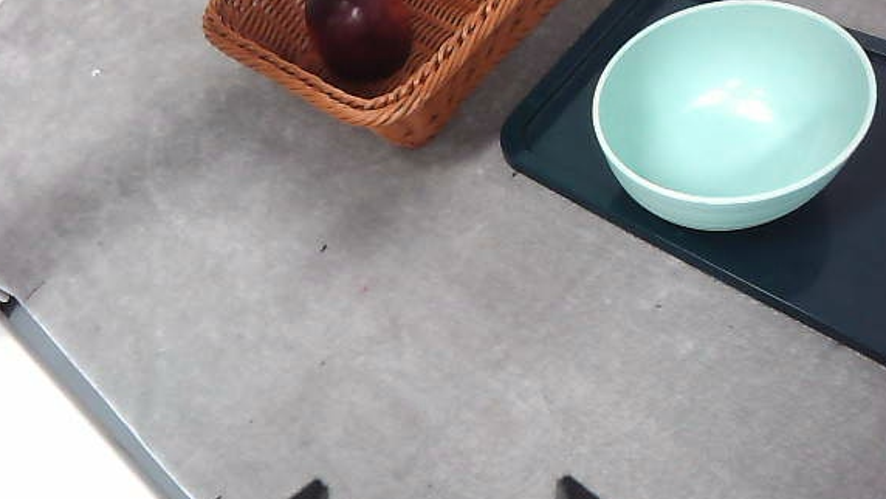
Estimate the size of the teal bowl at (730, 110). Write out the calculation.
True size ≈ 12.1 cm
Opposite edges: (614, 171), (861, 48)
Size in the image = √((861 - 614)² + (171 - 48)²) = 276 px
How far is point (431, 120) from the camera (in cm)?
41.8
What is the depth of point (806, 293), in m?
0.33
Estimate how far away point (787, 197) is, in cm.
30.0
